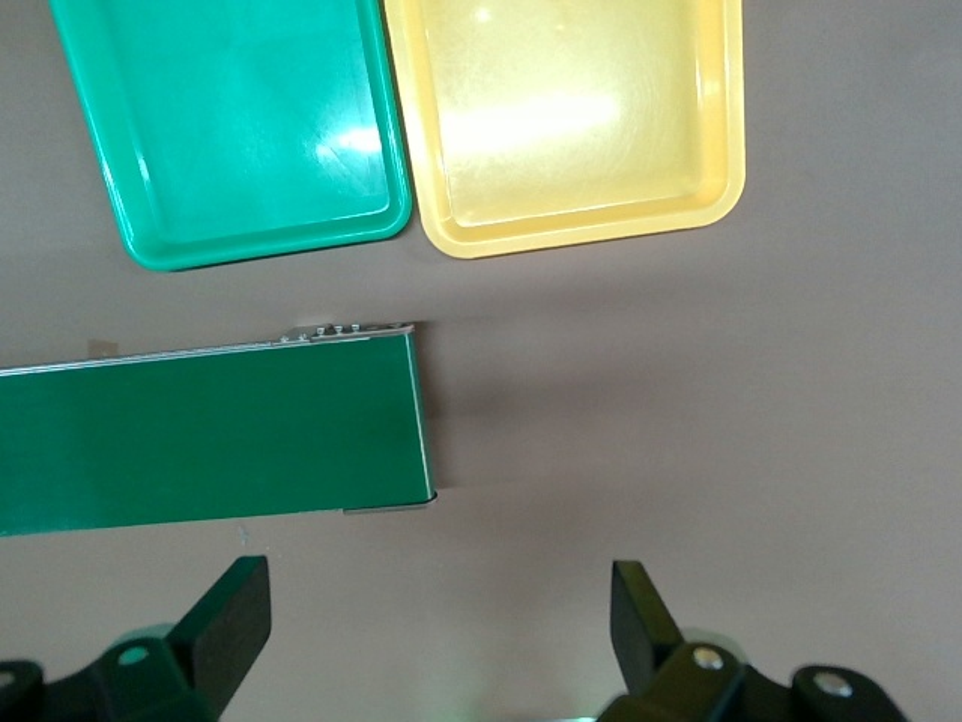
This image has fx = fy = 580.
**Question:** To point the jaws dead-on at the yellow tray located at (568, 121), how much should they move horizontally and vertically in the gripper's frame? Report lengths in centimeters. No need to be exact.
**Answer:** To center the yellow tray located at (568, 121) on the tool axis, the gripper moves 8 cm right and 22 cm up.

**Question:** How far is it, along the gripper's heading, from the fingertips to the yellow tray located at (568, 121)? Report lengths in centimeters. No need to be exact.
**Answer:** Depth-wise, along the approach, the yellow tray located at (568, 121) lies in front of the fingers by 35 cm.

